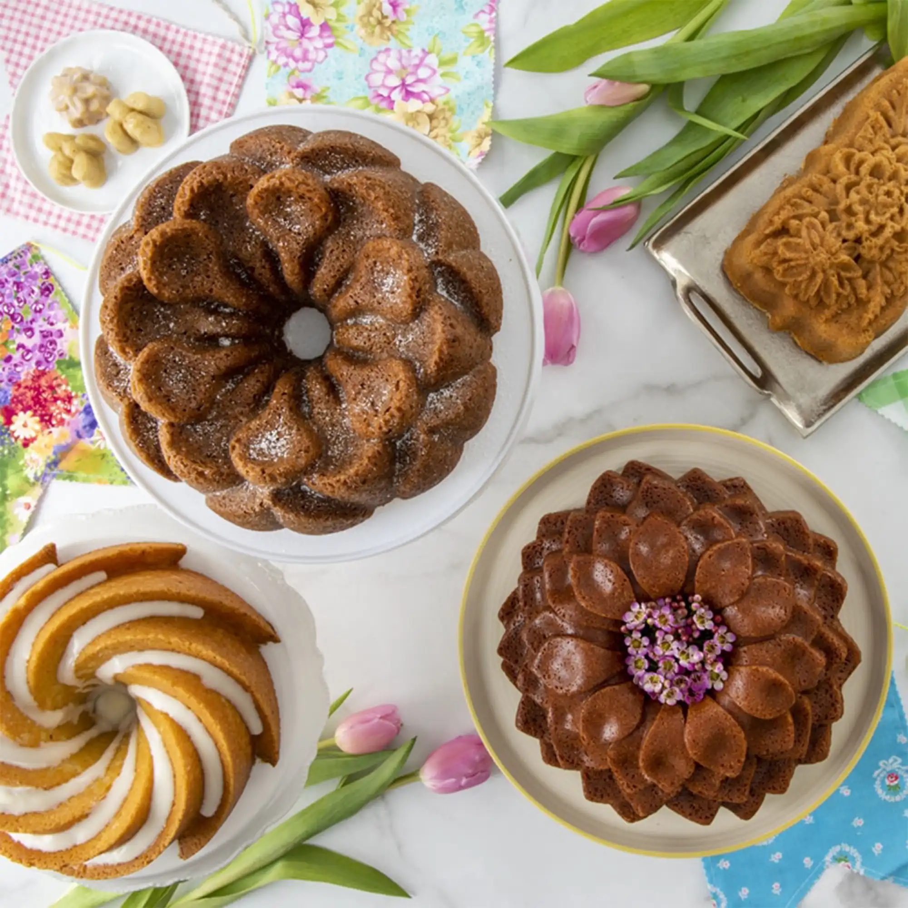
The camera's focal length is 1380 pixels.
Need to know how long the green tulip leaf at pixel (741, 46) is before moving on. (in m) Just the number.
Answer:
0.206
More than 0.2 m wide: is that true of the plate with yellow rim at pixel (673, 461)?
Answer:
yes
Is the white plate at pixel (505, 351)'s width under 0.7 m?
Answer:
yes
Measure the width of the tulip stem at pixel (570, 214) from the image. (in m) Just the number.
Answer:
0.006
